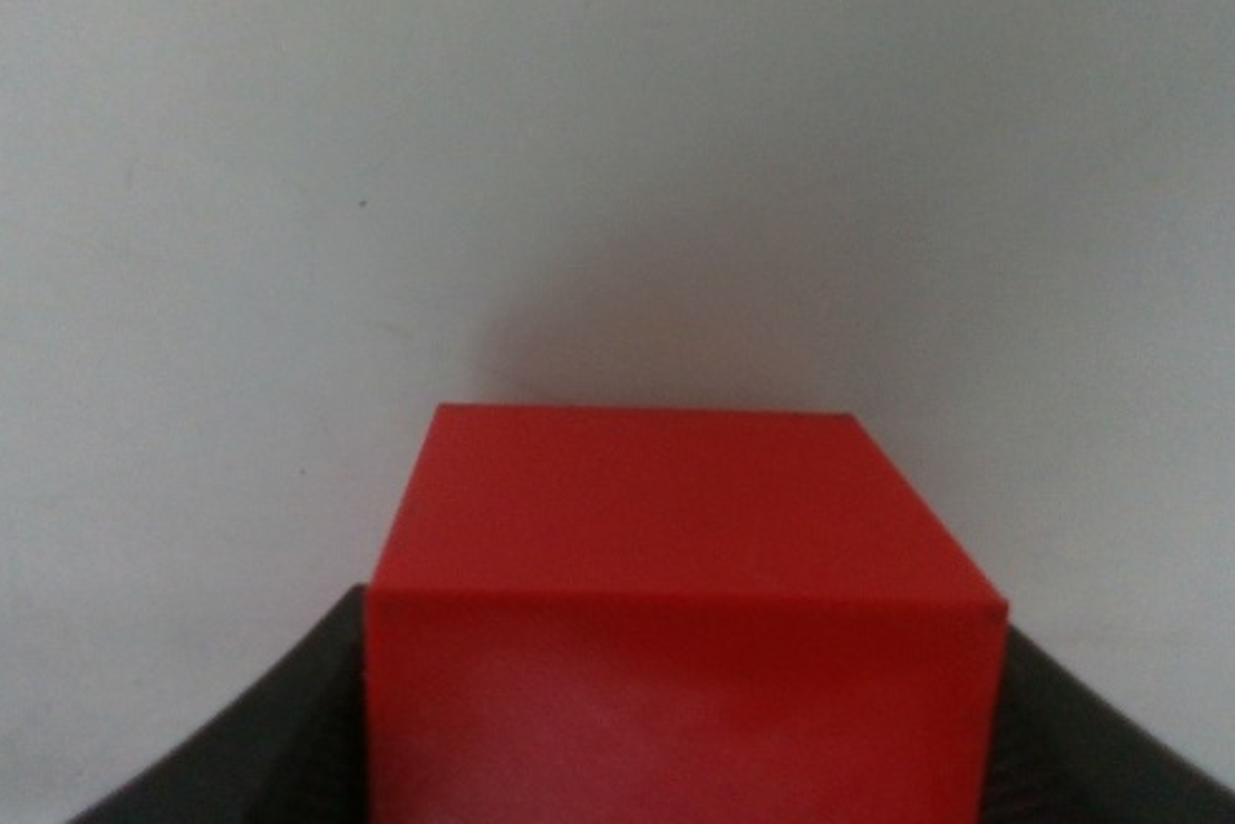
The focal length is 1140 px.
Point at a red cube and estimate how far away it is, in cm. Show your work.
Pixel: (686, 613)
Edge pixels: (366, 614), (1004, 614)
Apparent size = 1004 - 366 = 638 px
Real size ≈ 5.4 cm
Depth = focal length · real size / apparent size = 1140 · 5.4 / 638 = 9.6 cm
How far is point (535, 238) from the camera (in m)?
0.14
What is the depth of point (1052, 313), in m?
0.14
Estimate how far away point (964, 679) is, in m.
0.10
